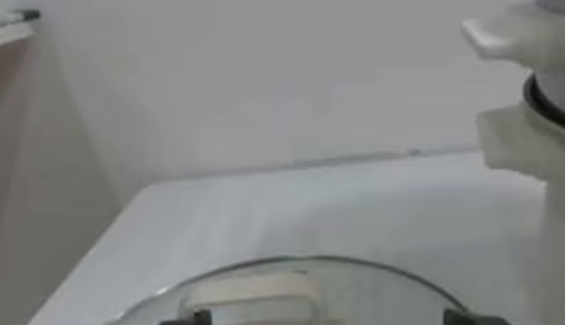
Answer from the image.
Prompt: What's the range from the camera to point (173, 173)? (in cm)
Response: about 71.7 cm

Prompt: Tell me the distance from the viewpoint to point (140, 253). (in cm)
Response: about 54.3 cm

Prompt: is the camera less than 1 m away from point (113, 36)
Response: yes

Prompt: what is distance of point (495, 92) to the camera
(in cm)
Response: about 64.0 cm

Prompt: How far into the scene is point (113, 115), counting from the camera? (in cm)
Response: about 70.2 cm

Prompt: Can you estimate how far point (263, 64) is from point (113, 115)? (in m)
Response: about 0.193 m

